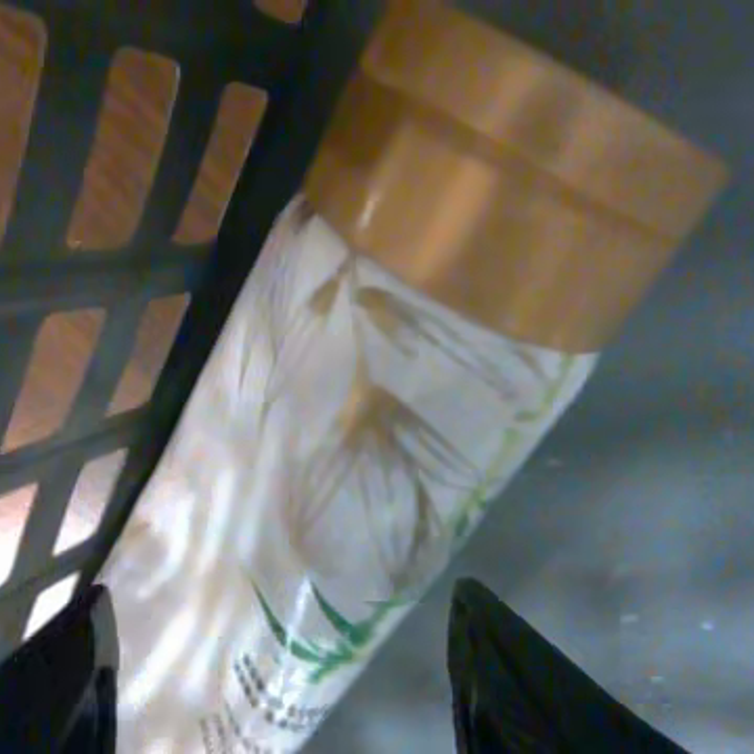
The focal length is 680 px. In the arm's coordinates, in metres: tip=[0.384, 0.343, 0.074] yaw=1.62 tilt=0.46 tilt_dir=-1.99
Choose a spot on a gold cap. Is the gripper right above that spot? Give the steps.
Gold cap: pixel (497, 181)
Going straight down, the gripper lands at: (295, 599)
Error right in the image ~ 0.024 m
Error up in the image ~ 0.059 m
Image right, in the arm's axes = (cos(yaw), sin(yaw)) = (cos(1.62), sin(1.62)) = (-0.049, 0.999)
Image up, in the arm's axes = (-sin(yaw), cos(yaw)) = (-0.999, -0.049)
Move = error right * image right + error up * image up = 0.024 * (-0.049, 0.999) + 0.059 * (-0.999, -0.049) = (-0.060, 0.021) m
New position = tip + move = (0.384, 0.343) + (-0.060, 0.021) = (0.324, 0.364) m
Length of the move = sqrt((-0.060)**2 + 0.021**2) = 0.064 m
Lined up (within 0.02 m)? 0.064 >= 0.02, so no
